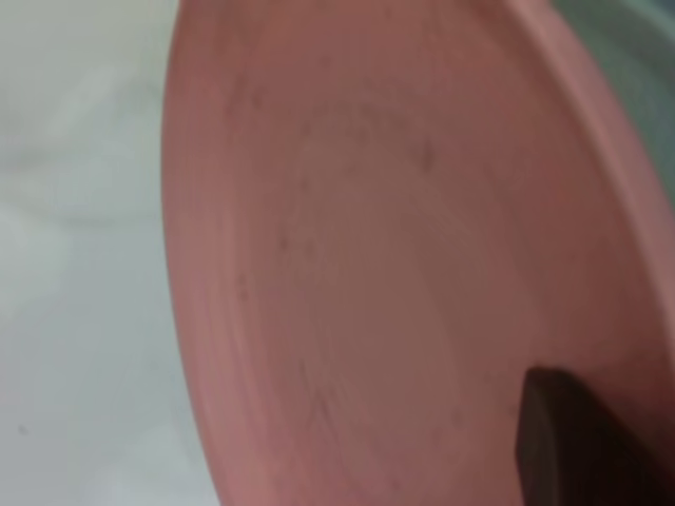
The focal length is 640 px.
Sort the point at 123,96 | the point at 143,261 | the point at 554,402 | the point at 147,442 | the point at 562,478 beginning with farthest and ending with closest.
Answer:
the point at 123,96, the point at 143,261, the point at 147,442, the point at 554,402, the point at 562,478

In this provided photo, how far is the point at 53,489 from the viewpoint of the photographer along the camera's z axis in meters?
0.300

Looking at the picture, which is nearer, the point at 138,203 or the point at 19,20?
the point at 138,203

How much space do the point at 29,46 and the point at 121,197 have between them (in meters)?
0.123

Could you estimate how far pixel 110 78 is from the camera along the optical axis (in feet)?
1.292

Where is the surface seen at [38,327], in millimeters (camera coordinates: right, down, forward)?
(-149, 35, 329)

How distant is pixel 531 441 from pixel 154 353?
0.815ft

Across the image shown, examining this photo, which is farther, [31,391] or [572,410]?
[31,391]

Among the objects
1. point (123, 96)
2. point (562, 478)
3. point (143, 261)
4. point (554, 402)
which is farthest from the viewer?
point (123, 96)

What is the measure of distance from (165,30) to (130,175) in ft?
0.354

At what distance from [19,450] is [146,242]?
0.391 feet

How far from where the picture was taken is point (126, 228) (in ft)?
1.166

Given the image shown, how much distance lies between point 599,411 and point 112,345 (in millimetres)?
271

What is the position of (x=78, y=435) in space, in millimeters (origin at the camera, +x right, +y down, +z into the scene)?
(-121, 85, 310)

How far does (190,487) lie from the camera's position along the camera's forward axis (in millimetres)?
307

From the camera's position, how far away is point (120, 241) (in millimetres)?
352

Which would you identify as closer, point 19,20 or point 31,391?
point 31,391

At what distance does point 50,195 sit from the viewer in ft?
1.177

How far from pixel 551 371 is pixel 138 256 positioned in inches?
10.73

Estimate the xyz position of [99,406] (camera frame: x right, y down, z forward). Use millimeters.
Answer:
(-114, 73, 317)

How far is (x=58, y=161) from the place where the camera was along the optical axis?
368 millimetres

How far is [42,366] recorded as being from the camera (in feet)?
1.055

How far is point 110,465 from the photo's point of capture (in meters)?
0.307
